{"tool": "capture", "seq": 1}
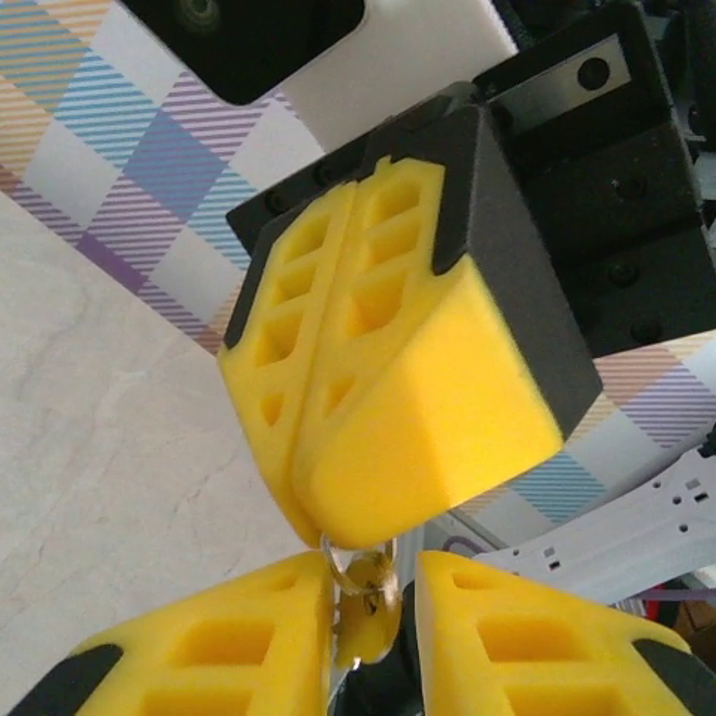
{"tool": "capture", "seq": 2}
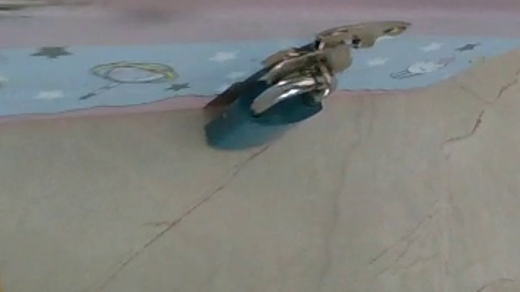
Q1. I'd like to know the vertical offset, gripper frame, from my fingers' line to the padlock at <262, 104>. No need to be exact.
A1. up: 2 mm

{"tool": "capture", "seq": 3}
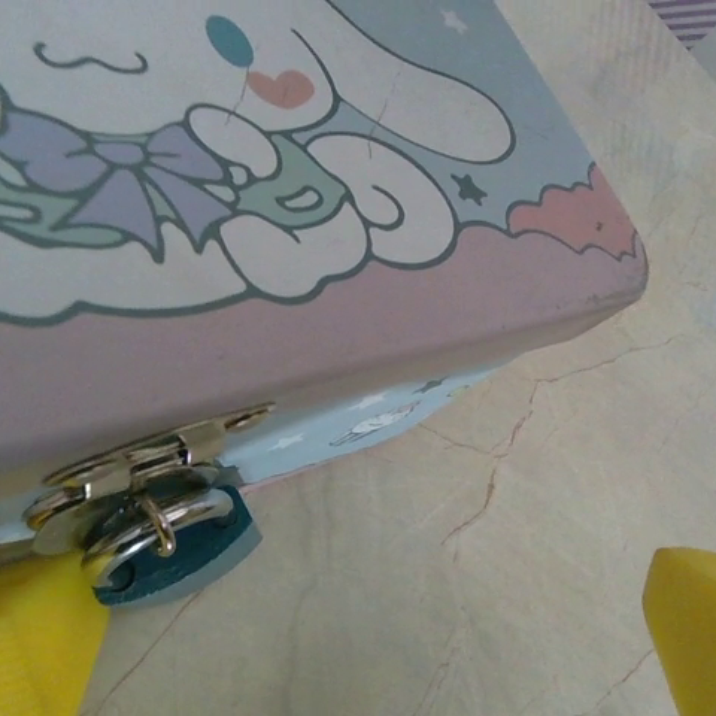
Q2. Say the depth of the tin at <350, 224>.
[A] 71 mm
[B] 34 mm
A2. [A]

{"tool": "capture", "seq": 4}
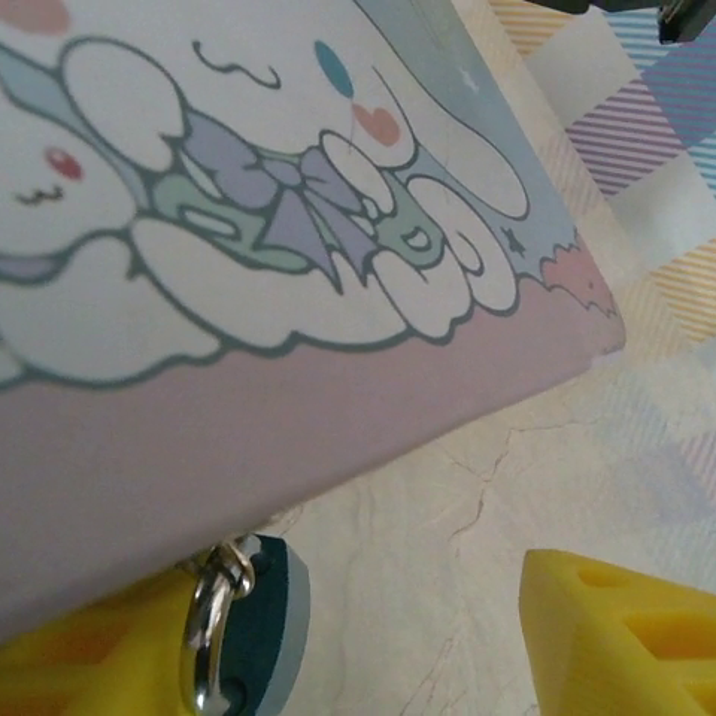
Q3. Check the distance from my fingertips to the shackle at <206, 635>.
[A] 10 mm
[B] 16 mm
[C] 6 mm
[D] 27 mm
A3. [D]

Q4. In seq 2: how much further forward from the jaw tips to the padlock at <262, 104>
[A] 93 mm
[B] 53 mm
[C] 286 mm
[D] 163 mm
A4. [B]

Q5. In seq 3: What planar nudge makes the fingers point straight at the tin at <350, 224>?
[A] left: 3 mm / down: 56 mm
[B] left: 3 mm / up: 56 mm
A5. [B]

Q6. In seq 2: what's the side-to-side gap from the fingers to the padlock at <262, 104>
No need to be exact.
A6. left: 6 mm

